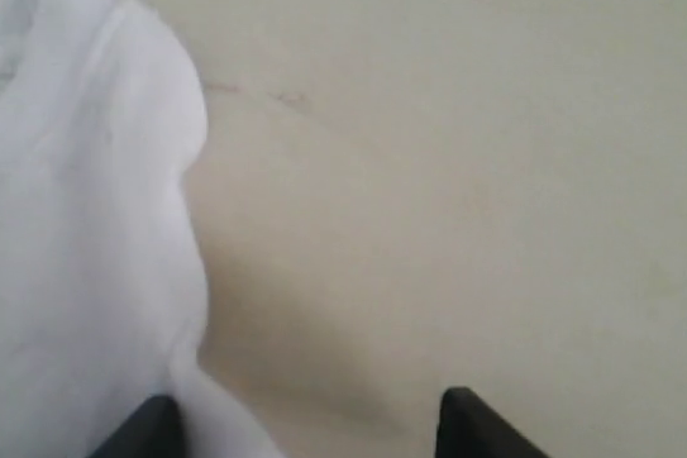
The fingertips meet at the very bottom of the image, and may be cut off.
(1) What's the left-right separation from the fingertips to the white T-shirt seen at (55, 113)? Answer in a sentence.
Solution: Seen from the wrist camera, the white T-shirt is offset from the fingertips by 55 mm left.
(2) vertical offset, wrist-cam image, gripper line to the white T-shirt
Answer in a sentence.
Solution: Seen from the wrist camera, the white T-shirt sits off the gripper axis vertically, at 58 mm up.
